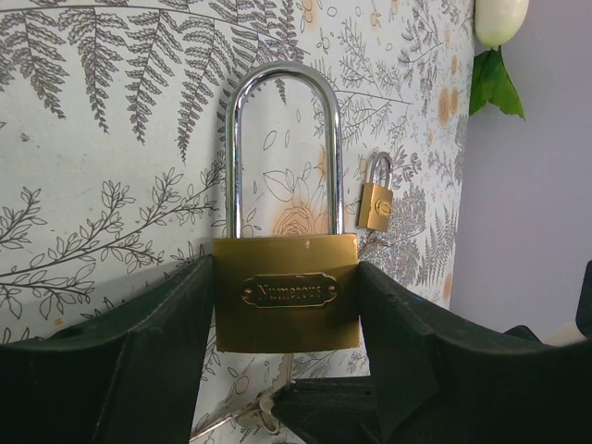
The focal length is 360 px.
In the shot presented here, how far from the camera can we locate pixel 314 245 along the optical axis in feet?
0.452

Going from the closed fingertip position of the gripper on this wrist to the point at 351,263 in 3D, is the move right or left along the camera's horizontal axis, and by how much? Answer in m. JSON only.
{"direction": "right", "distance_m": 0.026}

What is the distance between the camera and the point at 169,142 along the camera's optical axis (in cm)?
13.2

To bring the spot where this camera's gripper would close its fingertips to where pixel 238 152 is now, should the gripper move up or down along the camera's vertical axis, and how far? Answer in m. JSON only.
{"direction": "up", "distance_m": 0.047}

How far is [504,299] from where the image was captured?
499 mm

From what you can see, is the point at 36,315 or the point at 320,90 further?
the point at 320,90

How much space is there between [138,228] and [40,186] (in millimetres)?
33

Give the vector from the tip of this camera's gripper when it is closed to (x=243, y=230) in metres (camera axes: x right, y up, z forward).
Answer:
(-0.019, 0.015, 0.018)

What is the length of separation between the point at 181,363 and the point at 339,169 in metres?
0.089

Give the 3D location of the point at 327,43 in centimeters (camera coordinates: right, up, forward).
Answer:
(2.2, 10.2, 20.2)

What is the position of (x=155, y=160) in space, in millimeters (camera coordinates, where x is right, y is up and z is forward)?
(-47, 23, 128)

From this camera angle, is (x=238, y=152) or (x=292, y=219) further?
(x=292, y=219)

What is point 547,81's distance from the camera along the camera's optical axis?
1.457 ft

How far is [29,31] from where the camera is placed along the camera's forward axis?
0.095 metres

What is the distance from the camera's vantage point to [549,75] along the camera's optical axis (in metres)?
0.442

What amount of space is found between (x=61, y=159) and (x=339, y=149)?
0.094 metres

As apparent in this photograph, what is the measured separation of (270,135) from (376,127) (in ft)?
0.382

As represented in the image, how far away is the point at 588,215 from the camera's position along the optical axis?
1.424ft

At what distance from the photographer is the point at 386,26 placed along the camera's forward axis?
0.841ft

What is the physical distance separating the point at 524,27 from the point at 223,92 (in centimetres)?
48.5

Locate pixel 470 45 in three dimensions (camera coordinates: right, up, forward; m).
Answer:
(0.222, 0.220, 0.439)

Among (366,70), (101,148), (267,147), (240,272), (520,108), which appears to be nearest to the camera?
(101,148)

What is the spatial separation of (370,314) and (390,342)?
2.5 centimetres

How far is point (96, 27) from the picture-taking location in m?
0.107

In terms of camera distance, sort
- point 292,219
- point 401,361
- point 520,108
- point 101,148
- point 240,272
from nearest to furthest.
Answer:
1. point 401,361
2. point 101,148
3. point 240,272
4. point 292,219
5. point 520,108

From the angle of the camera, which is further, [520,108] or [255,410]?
[520,108]

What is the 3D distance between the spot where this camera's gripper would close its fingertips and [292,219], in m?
0.051
